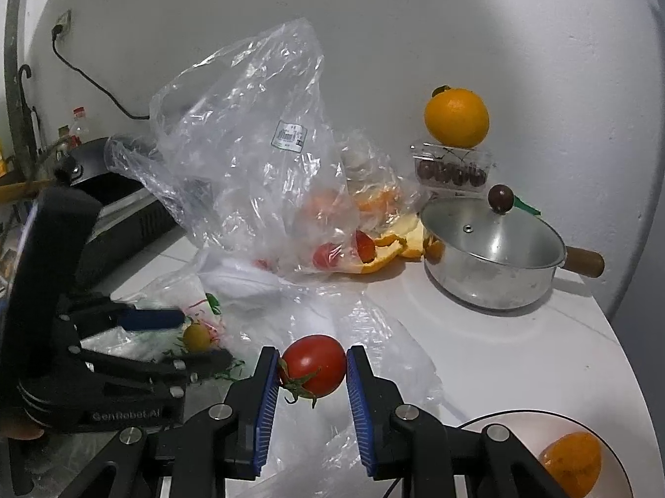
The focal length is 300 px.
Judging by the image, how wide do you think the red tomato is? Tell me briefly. That'd be about 2.7 cm.
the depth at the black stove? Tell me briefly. 32.2 cm or so.
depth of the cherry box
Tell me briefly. The cherry box sits about 38.7 cm away.
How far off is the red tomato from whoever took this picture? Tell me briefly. About 10.9 cm.
